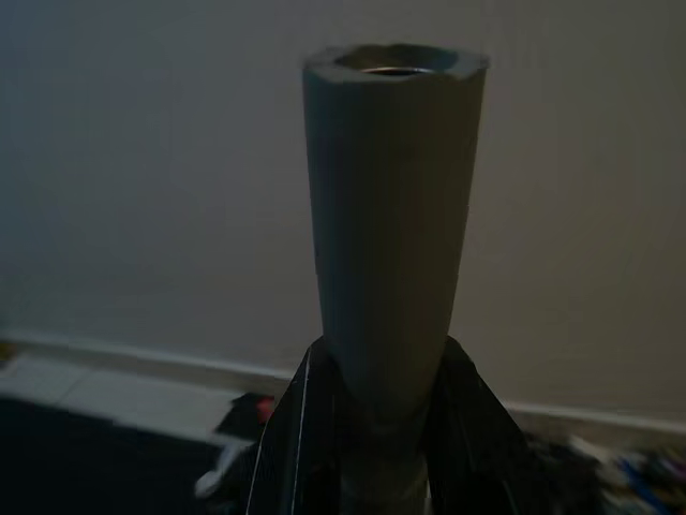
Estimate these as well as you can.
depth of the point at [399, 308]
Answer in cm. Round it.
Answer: It's roughly 6 cm from the lens.
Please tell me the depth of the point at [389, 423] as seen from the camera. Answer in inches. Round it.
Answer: 3 in, roughly.
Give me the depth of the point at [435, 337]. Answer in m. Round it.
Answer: About 0.07 m from the camera.
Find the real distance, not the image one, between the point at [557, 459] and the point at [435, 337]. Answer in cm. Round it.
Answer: Close to 93 cm.
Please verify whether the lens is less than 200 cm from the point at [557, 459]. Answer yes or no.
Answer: Yes.
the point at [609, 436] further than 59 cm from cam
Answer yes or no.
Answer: Yes.
